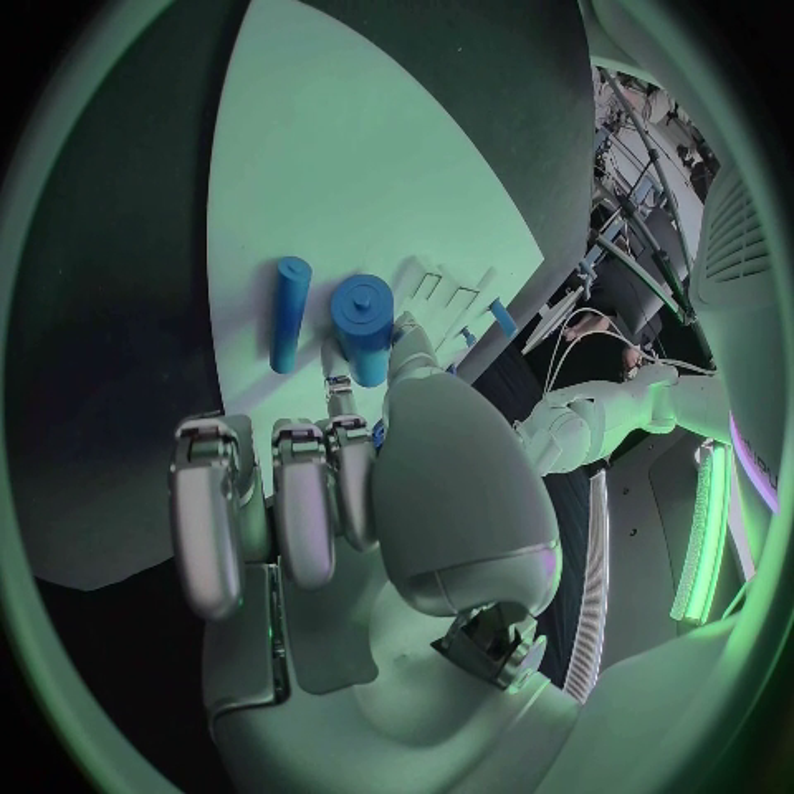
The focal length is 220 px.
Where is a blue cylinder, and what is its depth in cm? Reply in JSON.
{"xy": [293, 280], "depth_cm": 7.6}
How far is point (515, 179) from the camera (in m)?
0.119
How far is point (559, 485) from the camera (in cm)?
184.5
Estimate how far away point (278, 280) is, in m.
0.077
